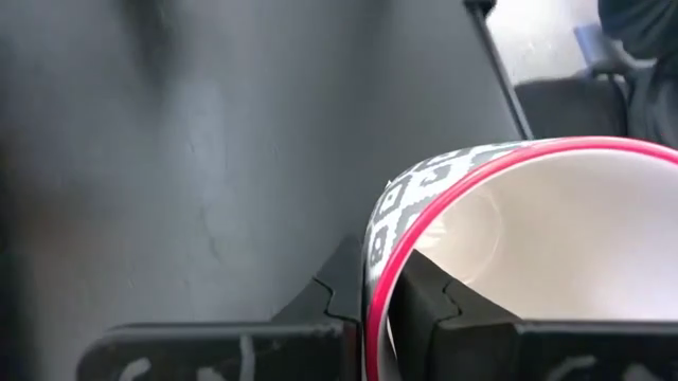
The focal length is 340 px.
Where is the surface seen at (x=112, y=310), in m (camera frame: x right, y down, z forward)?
(-0.138, 0.070, 0.205)

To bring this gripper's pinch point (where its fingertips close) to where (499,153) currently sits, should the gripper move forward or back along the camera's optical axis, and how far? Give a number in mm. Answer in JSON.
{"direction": "back", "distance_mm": 37}

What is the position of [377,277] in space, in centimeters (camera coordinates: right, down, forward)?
(0.8, 1.8, 7.4)

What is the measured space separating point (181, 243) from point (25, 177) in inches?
4.32

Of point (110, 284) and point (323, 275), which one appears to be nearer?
point (323, 275)

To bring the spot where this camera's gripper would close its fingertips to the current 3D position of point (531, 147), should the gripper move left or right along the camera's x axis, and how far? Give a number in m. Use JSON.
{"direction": "right", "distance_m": 0.028}

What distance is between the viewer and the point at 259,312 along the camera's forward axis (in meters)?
0.22

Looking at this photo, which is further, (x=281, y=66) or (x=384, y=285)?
(x=281, y=66)

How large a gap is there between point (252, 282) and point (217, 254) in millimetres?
29

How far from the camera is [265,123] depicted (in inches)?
10.25

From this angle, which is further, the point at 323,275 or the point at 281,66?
the point at 281,66

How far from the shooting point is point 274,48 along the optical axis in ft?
0.93

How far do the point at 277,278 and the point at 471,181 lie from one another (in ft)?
0.59

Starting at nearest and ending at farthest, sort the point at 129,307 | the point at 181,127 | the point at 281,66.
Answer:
the point at 129,307
the point at 181,127
the point at 281,66

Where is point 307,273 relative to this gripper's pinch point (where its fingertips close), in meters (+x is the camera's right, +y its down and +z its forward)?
(-0.033, 0.034, 0.120)

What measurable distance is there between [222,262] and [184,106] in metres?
0.12

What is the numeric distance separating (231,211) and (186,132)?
0.224 ft

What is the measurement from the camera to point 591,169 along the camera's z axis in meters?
0.09

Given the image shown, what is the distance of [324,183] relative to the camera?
0.25m

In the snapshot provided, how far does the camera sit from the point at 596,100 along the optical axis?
634 millimetres

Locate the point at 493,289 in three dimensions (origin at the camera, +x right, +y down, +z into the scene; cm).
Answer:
(6.3, 3.9, 14.1)

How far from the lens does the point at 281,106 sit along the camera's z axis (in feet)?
0.88

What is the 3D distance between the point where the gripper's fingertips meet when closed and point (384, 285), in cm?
3.7

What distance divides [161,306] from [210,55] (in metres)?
0.19

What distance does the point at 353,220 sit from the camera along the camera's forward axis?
0.806 ft

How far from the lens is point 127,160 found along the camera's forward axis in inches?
9.24

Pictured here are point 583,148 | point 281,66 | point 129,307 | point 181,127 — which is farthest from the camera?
point 281,66
